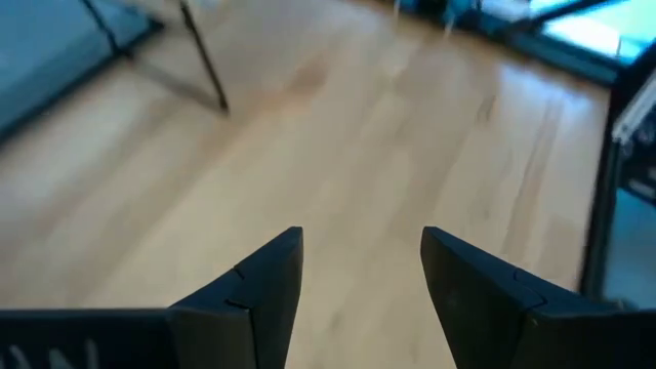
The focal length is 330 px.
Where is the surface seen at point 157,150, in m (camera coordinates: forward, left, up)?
(0.447, 0.236, 0.051)

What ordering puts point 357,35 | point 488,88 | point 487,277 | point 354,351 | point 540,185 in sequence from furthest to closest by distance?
1. point 357,35
2. point 488,88
3. point 540,185
4. point 354,351
5. point 487,277

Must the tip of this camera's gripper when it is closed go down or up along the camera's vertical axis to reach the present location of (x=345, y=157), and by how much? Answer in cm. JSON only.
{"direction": "up", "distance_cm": 6.1}

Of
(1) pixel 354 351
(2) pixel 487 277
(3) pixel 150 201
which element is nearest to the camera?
(2) pixel 487 277

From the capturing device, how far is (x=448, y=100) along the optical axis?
0.528m

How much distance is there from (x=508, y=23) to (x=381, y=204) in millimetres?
417

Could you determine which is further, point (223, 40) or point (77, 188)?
point (223, 40)

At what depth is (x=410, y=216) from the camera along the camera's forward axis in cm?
42.5

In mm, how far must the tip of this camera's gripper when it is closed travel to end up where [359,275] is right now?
288

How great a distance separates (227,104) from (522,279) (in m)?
0.480

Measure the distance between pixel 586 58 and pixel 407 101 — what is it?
1.156 ft

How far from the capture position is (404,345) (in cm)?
35.1

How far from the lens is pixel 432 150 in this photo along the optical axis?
478 mm

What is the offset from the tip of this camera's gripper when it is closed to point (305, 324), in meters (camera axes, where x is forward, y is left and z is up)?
(0.245, 0.037, -0.127)

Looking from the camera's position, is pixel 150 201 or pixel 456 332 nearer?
pixel 456 332

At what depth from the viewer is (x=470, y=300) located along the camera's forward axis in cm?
7.1

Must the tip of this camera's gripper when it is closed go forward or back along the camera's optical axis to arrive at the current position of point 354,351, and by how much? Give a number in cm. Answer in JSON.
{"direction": "forward", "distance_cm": 23.6}

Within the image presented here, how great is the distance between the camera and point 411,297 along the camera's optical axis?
1.233 feet

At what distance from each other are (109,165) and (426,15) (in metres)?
0.588

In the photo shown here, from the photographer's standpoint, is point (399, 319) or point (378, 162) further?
point (378, 162)

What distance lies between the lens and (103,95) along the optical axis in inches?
19.13

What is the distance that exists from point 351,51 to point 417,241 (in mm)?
346

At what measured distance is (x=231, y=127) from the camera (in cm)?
47.4

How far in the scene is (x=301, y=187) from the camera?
1.427ft

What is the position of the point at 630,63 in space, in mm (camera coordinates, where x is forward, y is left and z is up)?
(557, -509, 212)

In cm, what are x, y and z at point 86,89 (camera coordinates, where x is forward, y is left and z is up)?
(48.9, 36.4, 14.6)

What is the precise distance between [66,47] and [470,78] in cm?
65.4
